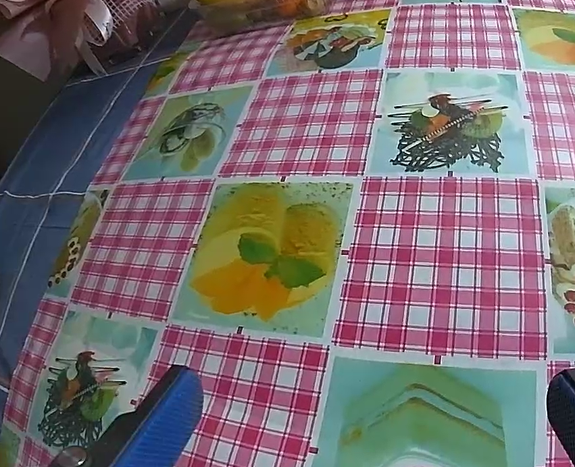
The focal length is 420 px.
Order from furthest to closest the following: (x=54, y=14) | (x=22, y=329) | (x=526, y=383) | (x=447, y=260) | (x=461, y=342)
(x=54, y=14) → (x=22, y=329) → (x=447, y=260) → (x=461, y=342) → (x=526, y=383)

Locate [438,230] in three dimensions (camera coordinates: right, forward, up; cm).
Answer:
(9.3, 24.6, 0.2)

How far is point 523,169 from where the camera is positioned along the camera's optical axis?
9.64 inches

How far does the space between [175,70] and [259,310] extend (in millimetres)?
341

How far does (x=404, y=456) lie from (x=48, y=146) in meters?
0.559

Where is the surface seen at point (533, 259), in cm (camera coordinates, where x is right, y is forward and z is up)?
(14.3, 21.3, -1.5)

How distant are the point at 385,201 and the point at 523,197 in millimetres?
92

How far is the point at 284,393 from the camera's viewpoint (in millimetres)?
223

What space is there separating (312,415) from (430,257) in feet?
0.379

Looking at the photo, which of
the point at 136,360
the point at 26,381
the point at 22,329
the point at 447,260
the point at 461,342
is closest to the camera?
the point at 461,342

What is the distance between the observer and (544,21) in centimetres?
31.8

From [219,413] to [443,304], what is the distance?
14.6 cm

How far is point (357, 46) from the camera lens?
37.1 cm

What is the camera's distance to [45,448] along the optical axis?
0.838ft

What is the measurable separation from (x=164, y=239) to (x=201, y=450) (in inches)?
6.53

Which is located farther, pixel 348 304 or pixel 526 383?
pixel 348 304

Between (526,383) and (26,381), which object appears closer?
(526,383)

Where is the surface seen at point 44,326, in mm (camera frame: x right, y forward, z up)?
(-226, 325, -80)

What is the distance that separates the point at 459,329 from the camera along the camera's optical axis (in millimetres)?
209

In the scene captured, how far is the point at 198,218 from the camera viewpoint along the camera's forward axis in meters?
0.322

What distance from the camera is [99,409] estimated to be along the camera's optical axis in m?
0.258

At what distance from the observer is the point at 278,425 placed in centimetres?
21.4

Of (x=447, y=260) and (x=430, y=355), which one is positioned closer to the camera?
(x=430, y=355)
